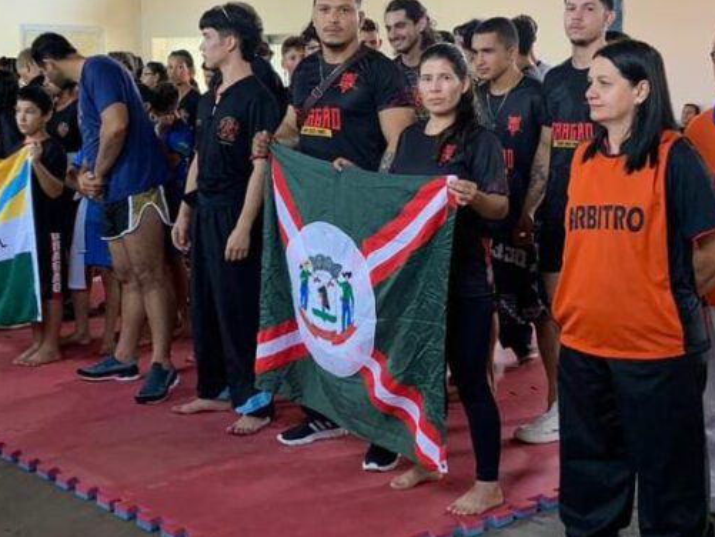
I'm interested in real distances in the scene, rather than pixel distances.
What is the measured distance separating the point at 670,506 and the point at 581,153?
93 centimetres

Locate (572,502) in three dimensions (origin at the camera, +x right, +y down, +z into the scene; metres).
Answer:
(0.59, 0.63, 3.08)

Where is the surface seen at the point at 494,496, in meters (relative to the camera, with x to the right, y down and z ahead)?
(0.44, 0.72, 3.61)

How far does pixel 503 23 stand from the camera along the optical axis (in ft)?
13.7

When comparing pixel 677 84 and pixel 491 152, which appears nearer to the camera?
pixel 491 152

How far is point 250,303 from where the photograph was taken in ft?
14.8

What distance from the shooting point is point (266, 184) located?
13.7 feet

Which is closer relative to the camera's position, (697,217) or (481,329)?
(697,217)

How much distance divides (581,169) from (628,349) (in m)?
0.47

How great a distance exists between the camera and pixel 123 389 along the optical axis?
5.21 meters

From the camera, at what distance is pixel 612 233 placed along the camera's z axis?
9.14 feet

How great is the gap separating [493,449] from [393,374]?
0.40 m

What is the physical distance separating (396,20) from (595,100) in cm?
232

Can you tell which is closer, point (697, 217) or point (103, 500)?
point (697, 217)

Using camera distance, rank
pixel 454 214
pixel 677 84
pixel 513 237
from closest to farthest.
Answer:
pixel 454 214 < pixel 513 237 < pixel 677 84

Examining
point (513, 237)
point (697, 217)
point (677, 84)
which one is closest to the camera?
point (697, 217)

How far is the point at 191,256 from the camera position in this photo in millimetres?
4617

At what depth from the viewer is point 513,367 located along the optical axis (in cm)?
546

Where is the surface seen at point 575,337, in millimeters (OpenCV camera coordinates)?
(564, 179, 2919)

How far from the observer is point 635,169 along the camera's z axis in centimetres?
276

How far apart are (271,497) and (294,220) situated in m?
0.97

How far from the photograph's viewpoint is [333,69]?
398cm

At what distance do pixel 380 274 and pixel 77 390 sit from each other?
208 cm
